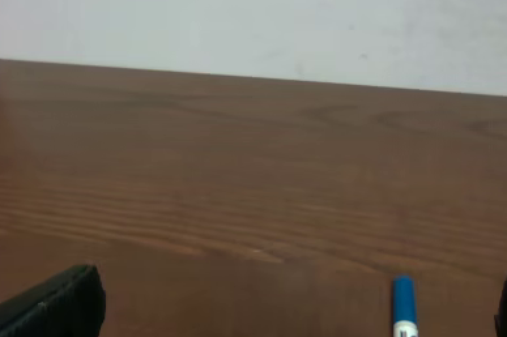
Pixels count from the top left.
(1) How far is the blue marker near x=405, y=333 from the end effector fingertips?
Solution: 0.196 metres
